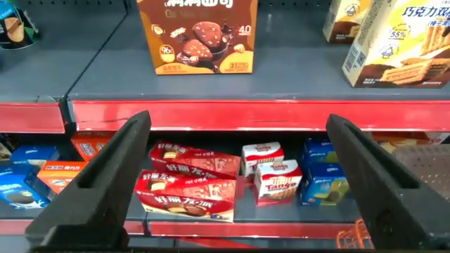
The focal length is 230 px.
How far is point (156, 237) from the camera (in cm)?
63.9
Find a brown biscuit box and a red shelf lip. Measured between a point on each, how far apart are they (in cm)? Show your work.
Brown biscuit box: at (198, 35), depth ≈ 27.8 cm
Red shelf lip: at (260, 114), depth ≈ 29.0 cm
Difference across the image ≈ 12.3 cm
Depth difference = 29.0 - 27.8 = 1.2 cm
Straight-line distance = √(difference across the image² + depth difference²) = √(12.3² + 1.2²) = 12.4 cm
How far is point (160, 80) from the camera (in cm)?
31.5
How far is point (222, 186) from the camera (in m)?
0.545
